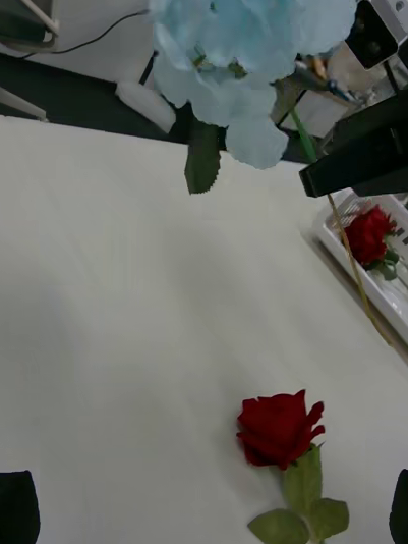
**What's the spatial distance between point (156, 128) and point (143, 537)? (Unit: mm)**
~2315 millimeters

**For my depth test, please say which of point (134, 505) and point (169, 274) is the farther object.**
point (169, 274)

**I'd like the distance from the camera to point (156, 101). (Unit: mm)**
~2324 millimeters

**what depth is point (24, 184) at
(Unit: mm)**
~450 millimeters

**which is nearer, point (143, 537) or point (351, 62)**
point (143, 537)

